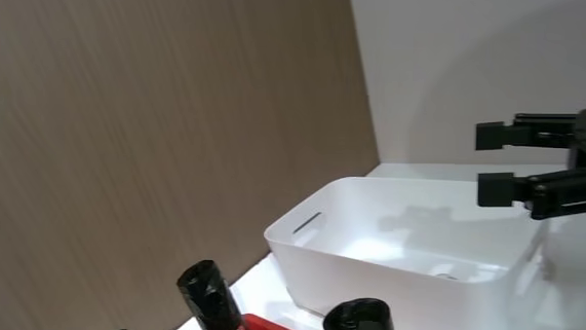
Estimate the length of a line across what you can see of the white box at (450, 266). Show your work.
Real size: about 31.4 cm
Edges: (290, 209), (538, 298)
Size in pixels = sqrt((538 - 290)^2 + (298 - 209)^2) = 263 px
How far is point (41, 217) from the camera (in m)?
0.458
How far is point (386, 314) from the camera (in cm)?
26.7
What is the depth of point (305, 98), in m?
0.750
